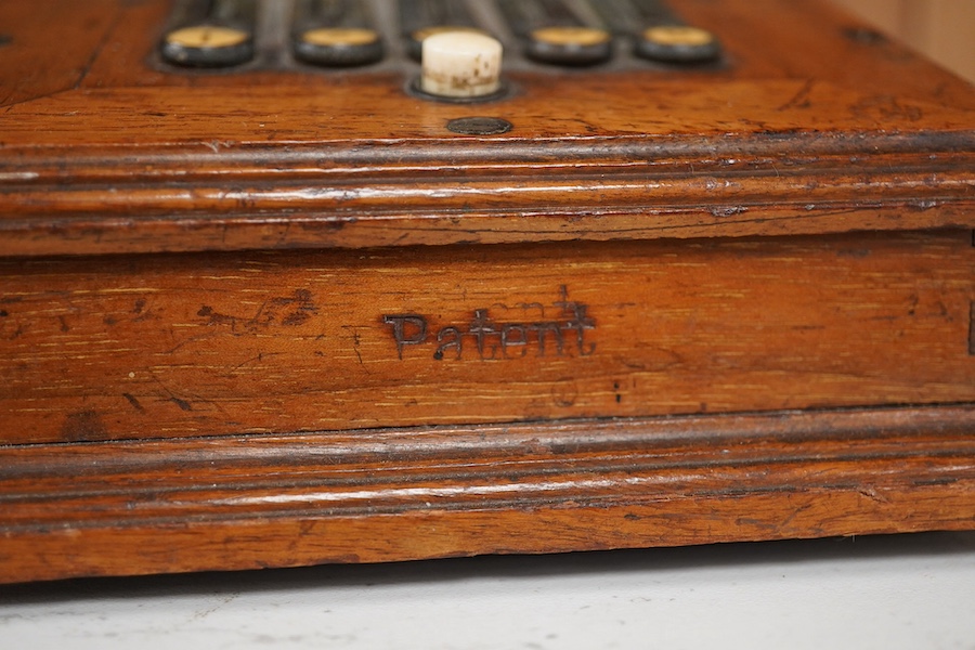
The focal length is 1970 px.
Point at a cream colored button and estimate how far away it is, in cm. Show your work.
Pixel: (460, 65)
Opposite edges: (423, 66), (501, 64)
Size in pixels = √((501 - 423)² + (66 - 64)²) = 78 px
Real size ≈ 1.2 cm
Depth = focal length · real size / size in pixels = 1970 · 1.2 / 78 = 30.3 cm
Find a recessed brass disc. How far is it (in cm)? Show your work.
Pixel: (207, 37)
Opposite edges: (166, 37), (249, 36)
Size in pixels = √((249 - 166)² + (37 - 36)²) = 83 px
Real size ≈ 1.4 cm
Depth = focal length · real size / size in pixels = 1970 · 1.4 / 83 = 33.2 cm
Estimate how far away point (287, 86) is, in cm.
31.4
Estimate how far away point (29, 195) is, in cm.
27.9
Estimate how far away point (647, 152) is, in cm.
28.9
